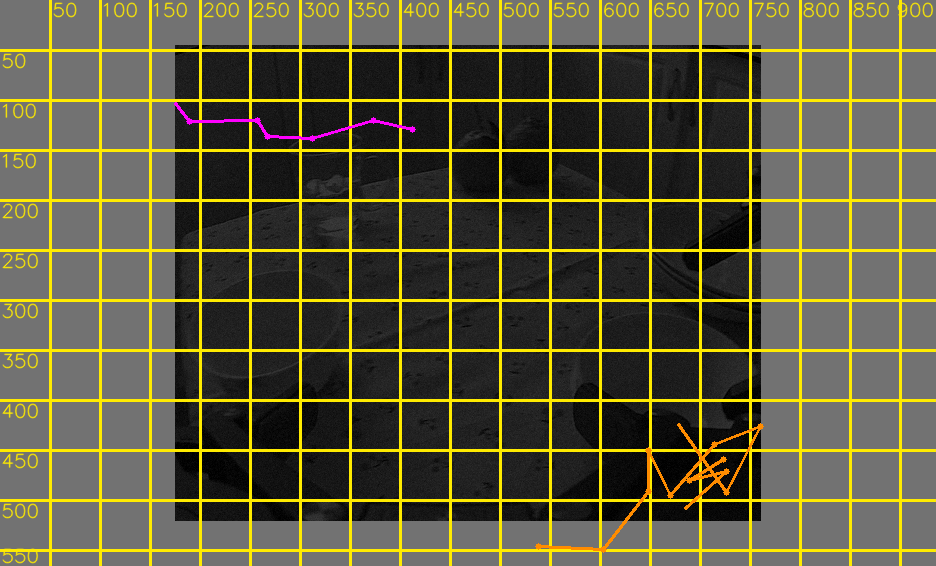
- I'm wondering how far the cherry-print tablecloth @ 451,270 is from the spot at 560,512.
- It's about 13.5 in.
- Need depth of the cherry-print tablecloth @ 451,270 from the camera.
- Maybe 15.6 in.
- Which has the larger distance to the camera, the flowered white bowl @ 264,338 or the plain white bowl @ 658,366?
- It's the flowered white bowl.
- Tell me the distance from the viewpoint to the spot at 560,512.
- Looks like 2.2 in.
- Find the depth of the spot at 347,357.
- Somewhere near 11.8 in.
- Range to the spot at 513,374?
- Somewhere near 11.5 in.
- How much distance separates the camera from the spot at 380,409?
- Somewhere near 10.3 in.
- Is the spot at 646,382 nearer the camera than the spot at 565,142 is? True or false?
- True
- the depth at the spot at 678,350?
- The camera is 9.6 in from the spot at 678,350.
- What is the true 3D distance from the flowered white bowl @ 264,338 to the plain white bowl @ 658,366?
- That's roughly 11.0 in.
